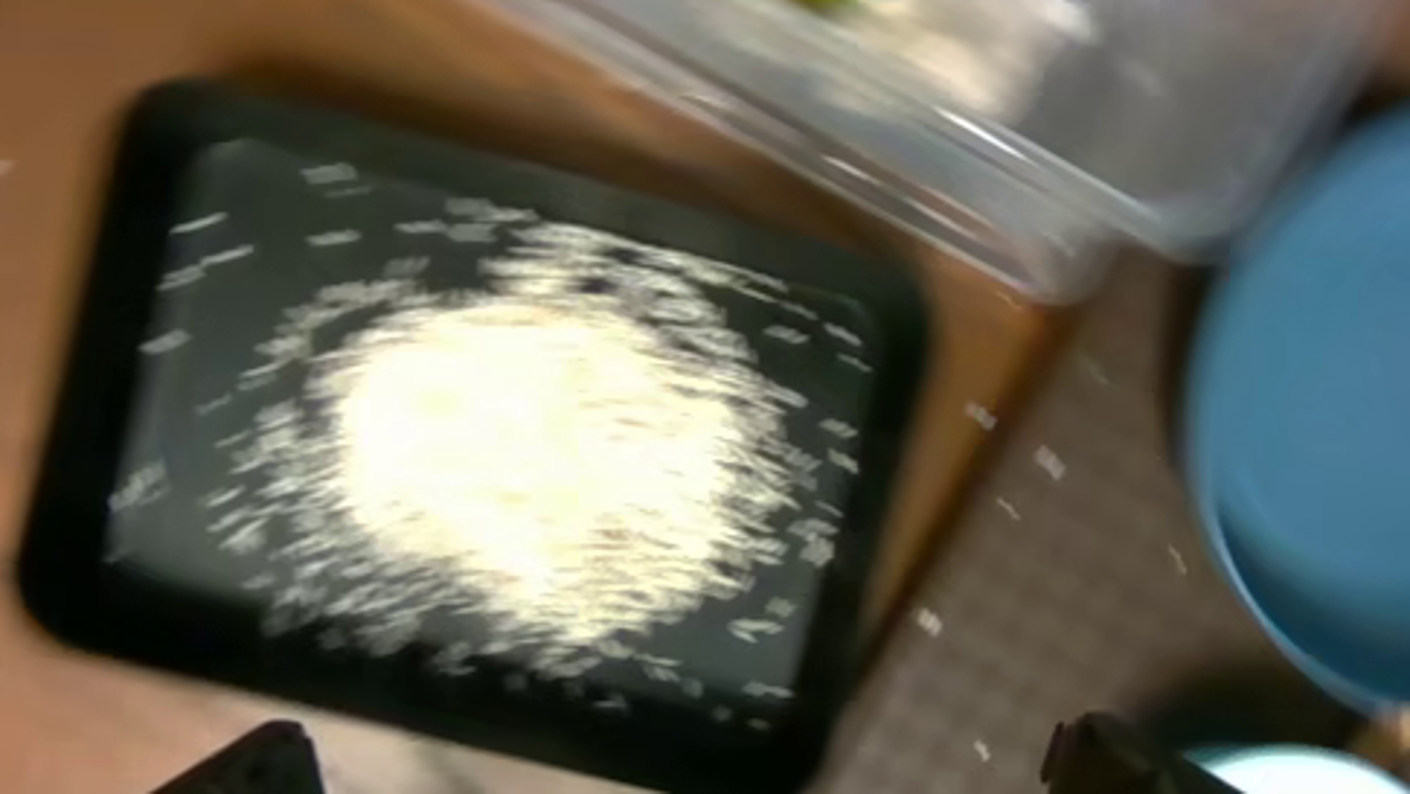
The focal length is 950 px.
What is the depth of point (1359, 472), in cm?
35.1
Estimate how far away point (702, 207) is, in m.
0.34
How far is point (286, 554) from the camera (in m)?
0.34
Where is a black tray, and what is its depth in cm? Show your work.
Pixel: (300, 196)
Endpoints: (72, 346), (873, 545)
Size in the image = sqrt((873 - 72)^2 + (545 - 346)^2) = 825 px
Real size: about 28.2 cm
Distance from the camera = focal length * real size / size in the image = 950 * 28.2 / 825 = 32.5 cm
